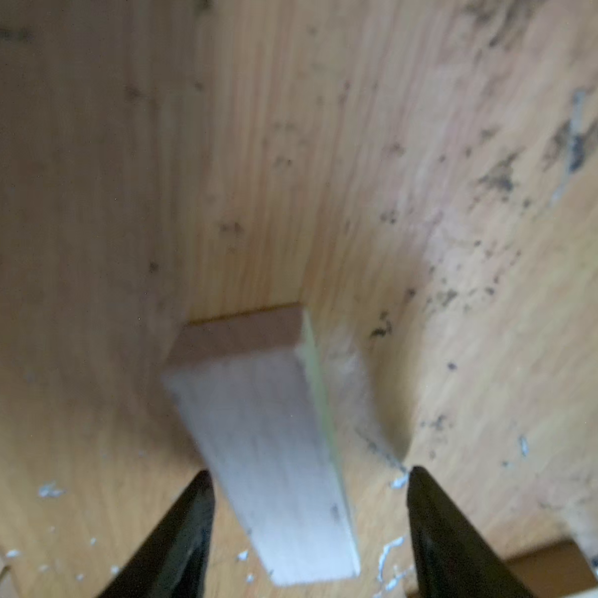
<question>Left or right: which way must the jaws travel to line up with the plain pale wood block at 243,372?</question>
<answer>Left</answer>
